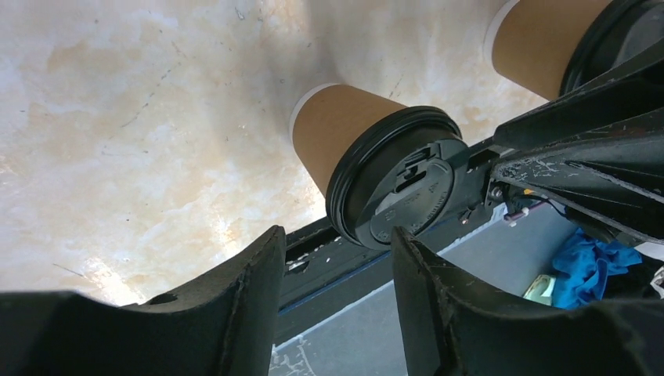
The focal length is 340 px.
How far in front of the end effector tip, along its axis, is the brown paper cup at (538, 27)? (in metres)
In the pointing direction, the distance still to close between the jaws and the brown paper cup at (538, 27) is 0.171 m.
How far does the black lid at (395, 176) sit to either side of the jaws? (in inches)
Seen from the wrist camera, the black lid at (395, 176) is offset from the fingertips by 1.1 in to the right.
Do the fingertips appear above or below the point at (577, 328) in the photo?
The fingertips appear above the point at (577, 328) in the photo.
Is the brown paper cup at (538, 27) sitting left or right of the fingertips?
Compared with the jaws, the brown paper cup at (538, 27) is off to the right.
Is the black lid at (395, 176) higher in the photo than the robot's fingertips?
Yes.
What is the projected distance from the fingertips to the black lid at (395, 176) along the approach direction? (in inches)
The forward offset of the black lid at (395, 176) from the gripper's fingertips along the approach axis is 1.1 in.
